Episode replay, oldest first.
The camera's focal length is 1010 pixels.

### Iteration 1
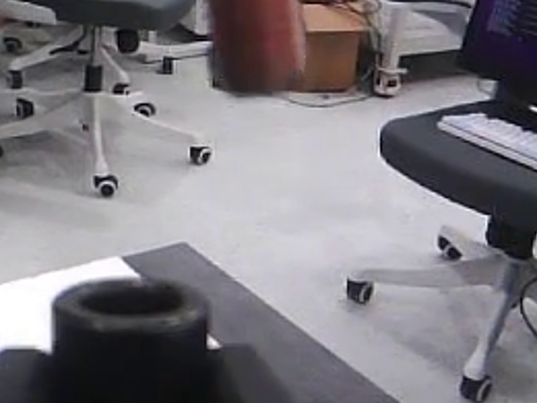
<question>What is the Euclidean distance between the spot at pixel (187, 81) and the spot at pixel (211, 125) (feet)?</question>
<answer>About 1.2 feet</answer>
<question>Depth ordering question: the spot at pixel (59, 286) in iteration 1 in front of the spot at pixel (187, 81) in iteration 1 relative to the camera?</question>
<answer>Yes</answer>

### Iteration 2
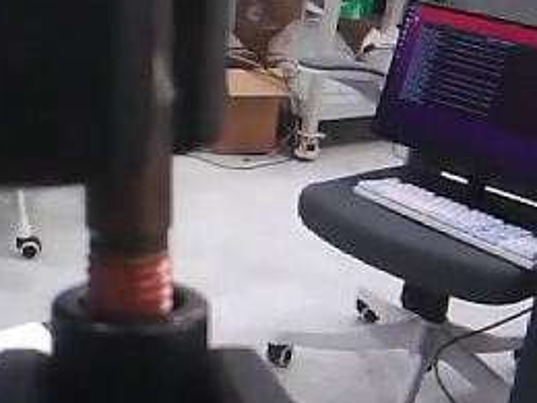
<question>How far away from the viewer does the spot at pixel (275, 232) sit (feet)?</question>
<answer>About 9.4 feet</answer>
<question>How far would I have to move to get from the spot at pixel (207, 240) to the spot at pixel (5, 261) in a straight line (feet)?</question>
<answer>About 1.9 feet</answer>

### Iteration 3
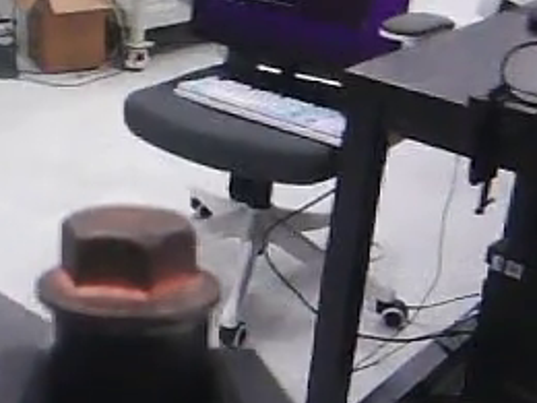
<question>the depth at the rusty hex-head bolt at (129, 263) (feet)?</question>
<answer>About 0.3 feet</answer>
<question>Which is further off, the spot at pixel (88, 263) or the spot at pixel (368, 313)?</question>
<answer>The spot at pixel (368, 313)</answer>

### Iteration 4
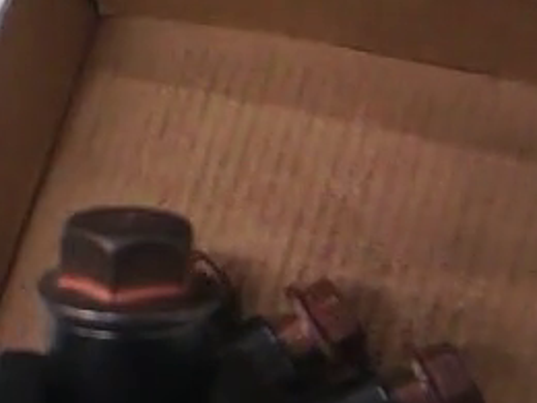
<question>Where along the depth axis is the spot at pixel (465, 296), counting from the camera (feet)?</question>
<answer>About 0.8 feet</answer>
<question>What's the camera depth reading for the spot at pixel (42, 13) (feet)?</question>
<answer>About 0.8 feet</answer>

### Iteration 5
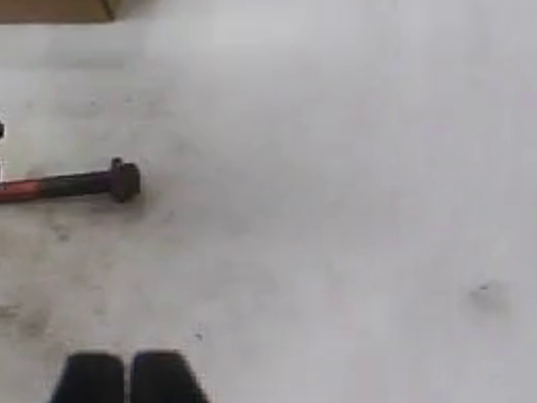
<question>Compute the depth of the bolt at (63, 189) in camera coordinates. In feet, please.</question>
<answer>About 1.5 feet</answer>
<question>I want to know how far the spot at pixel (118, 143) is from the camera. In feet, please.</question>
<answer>About 1.5 feet</answer>
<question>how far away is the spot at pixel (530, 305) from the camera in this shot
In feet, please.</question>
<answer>About 1.3 feet</answer>
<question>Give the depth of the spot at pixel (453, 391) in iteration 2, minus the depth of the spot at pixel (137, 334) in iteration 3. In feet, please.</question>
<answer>6.9 feet</answer>
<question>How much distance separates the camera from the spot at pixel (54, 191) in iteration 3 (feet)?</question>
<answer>About 8.3 feet</answer>
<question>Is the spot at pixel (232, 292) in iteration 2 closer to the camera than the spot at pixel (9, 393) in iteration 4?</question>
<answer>No</answer>
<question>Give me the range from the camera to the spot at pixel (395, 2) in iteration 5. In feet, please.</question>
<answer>About 1.6 feet</answer>
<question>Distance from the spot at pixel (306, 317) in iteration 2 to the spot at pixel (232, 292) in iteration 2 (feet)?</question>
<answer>About 0.6 feet</answer>
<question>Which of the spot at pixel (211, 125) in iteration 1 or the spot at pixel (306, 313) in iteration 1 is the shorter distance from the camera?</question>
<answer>The spot at pixel (306, 313) in iteration 1</answer>
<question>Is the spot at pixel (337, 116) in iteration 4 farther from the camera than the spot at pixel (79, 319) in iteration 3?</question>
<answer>Yes</answer>
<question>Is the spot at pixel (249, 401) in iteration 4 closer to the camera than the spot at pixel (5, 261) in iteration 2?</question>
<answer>Yes</answer>
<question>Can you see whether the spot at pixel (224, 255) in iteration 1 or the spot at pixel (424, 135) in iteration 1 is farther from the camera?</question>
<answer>The spot at pixel (224, 255) in iteration 1</answer>
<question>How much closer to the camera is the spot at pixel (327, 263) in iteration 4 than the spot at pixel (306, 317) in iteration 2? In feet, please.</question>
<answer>7.3 feet</answer>
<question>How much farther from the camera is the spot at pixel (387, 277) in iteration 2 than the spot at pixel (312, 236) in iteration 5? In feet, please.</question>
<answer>7.5 feet</answer>
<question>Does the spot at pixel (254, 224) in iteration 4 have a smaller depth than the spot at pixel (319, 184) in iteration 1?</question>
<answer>Yes</answer>
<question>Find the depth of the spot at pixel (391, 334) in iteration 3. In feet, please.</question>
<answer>About 6.8 feet</answer>
